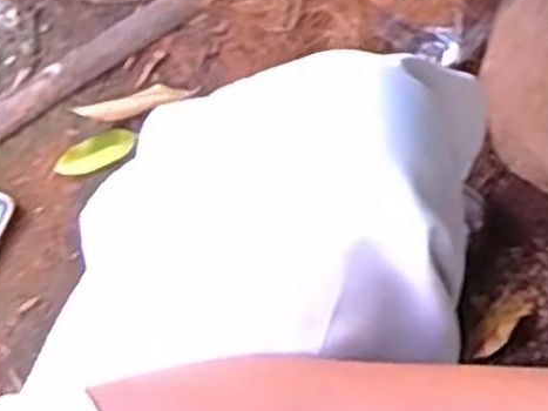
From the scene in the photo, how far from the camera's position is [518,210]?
2.720 feet

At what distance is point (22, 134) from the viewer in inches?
34.44

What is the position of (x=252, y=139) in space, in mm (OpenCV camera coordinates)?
(-8, -27, 378)

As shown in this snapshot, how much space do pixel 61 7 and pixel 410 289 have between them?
650 millimetres

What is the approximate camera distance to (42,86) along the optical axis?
0.878 m

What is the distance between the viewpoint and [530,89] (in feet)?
2.096

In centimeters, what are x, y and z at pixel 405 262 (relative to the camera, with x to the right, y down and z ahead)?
(5.0, 2.2, 35.1)

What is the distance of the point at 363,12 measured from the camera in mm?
878

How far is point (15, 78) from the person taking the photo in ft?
2.936

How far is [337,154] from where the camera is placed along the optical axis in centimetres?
36.2

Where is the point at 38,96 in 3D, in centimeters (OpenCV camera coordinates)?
(-22.0, -10.3, 87.6)

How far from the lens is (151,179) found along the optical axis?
0.385m

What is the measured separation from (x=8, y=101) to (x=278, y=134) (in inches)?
22.44

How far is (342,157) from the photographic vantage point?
0.361 m
